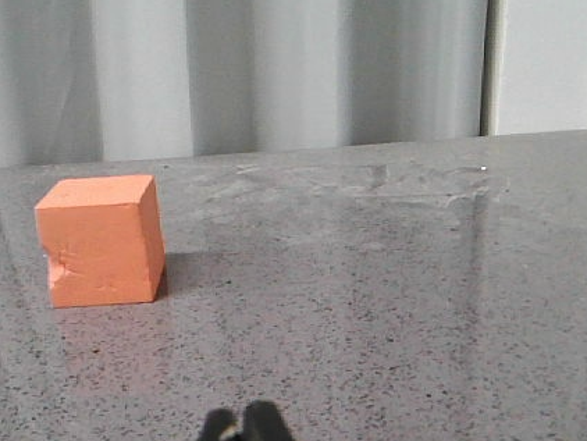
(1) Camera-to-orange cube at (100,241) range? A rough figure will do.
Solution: approximately 385 millimeters
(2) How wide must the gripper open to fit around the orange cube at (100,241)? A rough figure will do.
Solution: approximately 74 millimeters
